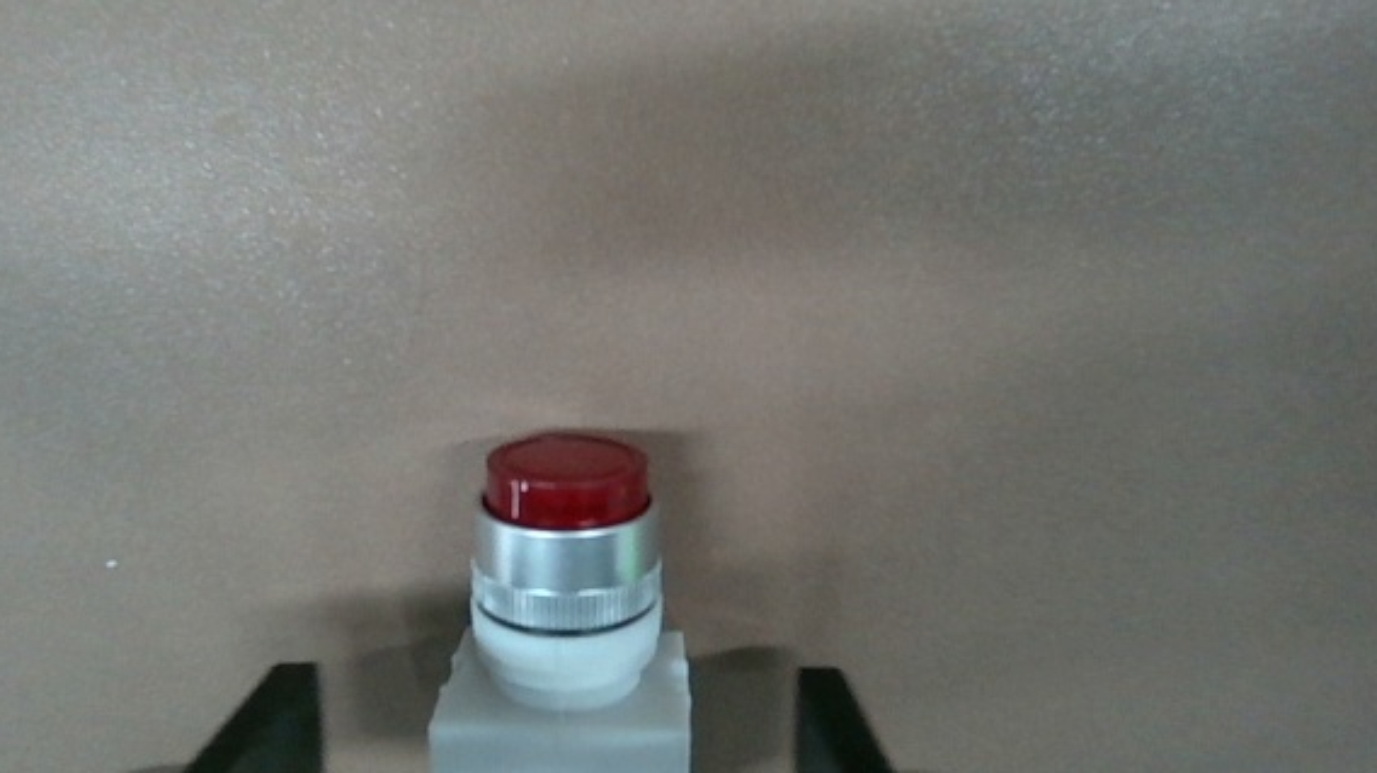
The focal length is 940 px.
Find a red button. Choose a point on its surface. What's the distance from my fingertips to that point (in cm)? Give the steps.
Where the fingertips would meet: pixel (557, 731), depth ≈ 16.4 cm
Red button: pixel (563, 481), depth ≈ 12.6 cm
Forward = object depth − fingertip depth = 12.6 − 16.4 = -3.8 cm
Right of the fingertips ≈ 0.3 cm
Down from the fingertips ≈ -4.8 cm
Total distance = √(forward² + right² + down²) = √((-3.8)² + 0.3² + (-4.8)²) = 6.1 cm
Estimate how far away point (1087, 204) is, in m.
0.139
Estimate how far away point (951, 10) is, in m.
0.133
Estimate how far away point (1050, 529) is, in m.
0.151
